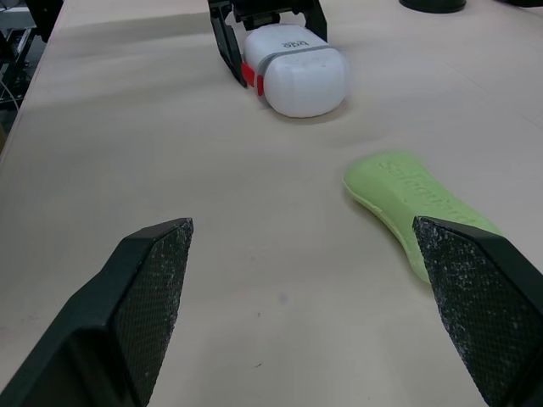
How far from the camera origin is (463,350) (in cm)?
7.9

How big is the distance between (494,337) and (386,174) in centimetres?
11.9

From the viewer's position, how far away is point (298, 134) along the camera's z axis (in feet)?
0.78

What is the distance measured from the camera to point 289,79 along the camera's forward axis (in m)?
0.23

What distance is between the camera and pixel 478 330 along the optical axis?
0.07 metres

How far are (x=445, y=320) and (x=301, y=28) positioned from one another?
0.26m

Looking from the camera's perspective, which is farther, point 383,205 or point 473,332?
point 383,205

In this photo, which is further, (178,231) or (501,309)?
(178,231)

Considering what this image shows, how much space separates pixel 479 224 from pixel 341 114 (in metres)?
0.14

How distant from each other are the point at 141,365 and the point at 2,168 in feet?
0.71

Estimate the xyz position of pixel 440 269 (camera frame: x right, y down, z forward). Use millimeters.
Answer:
(45, 18, 89)

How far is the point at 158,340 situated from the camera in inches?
2.95

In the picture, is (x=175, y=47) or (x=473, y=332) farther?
(x=175, y=47)

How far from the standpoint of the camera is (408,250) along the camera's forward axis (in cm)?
16.0

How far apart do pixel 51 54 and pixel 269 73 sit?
0.25m

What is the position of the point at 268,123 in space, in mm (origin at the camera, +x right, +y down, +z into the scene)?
(-4, -61, 249)

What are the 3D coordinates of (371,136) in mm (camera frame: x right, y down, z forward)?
(69, -48, 234)

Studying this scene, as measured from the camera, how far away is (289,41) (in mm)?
252

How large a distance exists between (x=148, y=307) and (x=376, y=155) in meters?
0.16

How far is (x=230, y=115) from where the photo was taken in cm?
25.7

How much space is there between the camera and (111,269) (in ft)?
0.22

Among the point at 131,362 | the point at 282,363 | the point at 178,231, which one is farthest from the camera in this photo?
the point at 282,363

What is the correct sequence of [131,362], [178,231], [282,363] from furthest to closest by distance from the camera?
[282,363] → [178,231] → [131,362]
